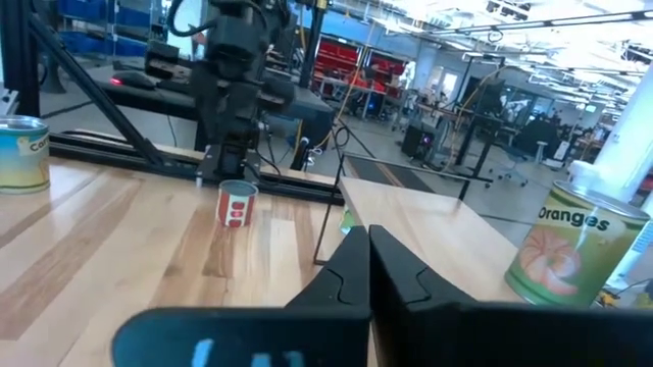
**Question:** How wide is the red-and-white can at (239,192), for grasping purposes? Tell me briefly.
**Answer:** About 5.6cm, judging by the image.

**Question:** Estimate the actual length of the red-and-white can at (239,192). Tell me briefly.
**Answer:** I'd put the red-and-white can at (239,192) at 8.0cm.

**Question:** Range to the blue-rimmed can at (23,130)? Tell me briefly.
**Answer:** Its depth is about 45.5cm.

